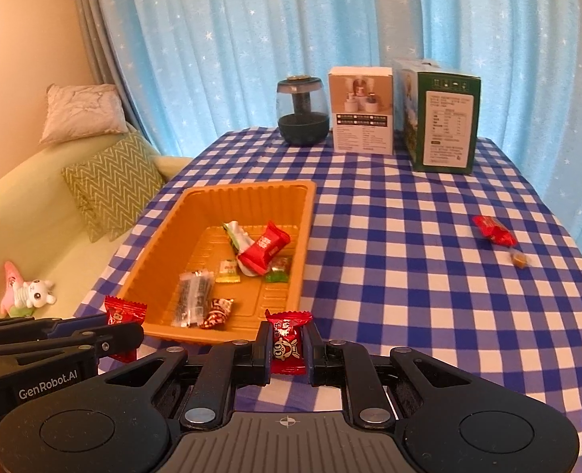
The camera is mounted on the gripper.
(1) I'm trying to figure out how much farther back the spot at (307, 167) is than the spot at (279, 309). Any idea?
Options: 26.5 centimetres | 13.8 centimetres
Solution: 26.5 centimetres
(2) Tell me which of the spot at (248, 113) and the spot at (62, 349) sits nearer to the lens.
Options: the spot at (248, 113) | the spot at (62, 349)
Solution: the spot at (62, 349)
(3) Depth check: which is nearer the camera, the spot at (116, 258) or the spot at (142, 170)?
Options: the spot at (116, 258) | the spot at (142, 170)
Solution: the spot at (116, 258)
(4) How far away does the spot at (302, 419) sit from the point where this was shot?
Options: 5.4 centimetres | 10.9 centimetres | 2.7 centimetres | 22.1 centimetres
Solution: 5.4 centimetres
